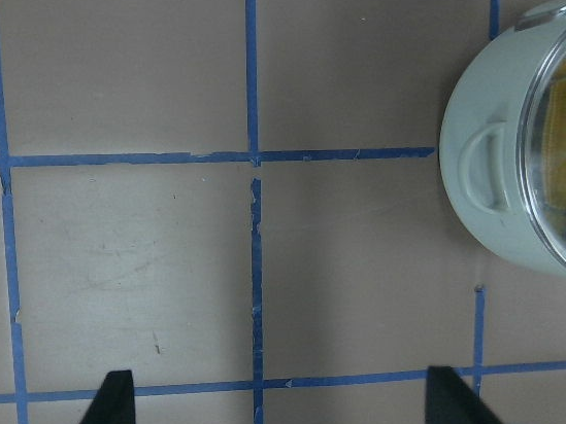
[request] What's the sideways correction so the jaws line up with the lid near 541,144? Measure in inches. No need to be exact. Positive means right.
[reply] 8
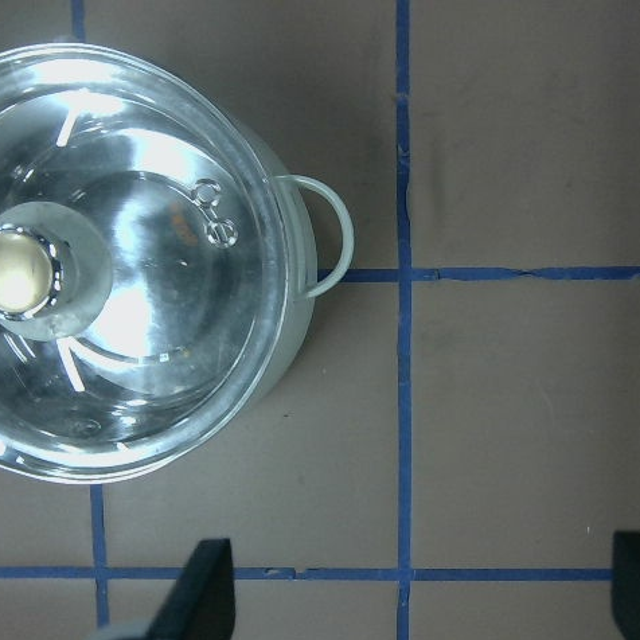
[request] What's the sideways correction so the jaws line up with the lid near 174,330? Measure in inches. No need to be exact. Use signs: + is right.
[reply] -6
